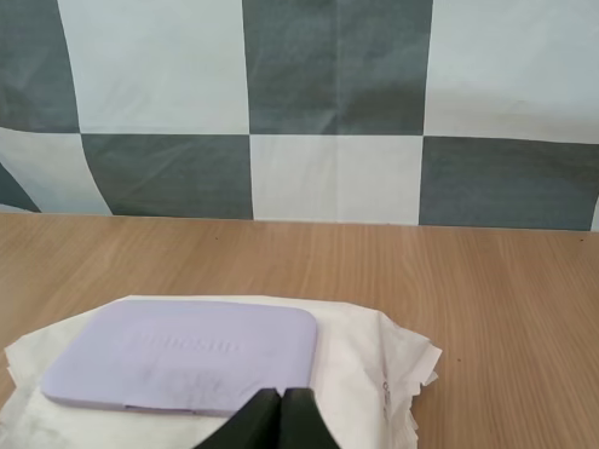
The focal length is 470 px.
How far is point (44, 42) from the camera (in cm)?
39.9
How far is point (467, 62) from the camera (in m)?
0.369
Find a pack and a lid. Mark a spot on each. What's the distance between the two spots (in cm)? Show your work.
Pack: at (360, 384), depth ≈ 19.5 cm
Lid: at (185, 356), depth ≈ 19.7 cm
Difference in the image plane ≈ 7.4 cm
Depth difference = 19.7 − 19.5 = 0.2 cm
Straight-line distance = √(difference in the image plane² + depth difference²) = √(7.4² + 0.2²) = 7.4 cm
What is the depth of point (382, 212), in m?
0.437
